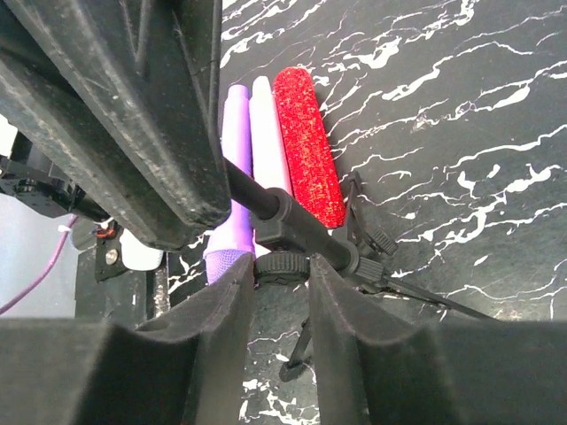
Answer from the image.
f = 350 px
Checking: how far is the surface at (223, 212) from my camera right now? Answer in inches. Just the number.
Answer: 3.0
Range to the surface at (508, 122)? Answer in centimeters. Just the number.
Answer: 26.5
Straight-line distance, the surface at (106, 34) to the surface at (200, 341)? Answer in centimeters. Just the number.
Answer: 5.7
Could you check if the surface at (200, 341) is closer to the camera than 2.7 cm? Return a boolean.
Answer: False
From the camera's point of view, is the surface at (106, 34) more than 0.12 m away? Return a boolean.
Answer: False
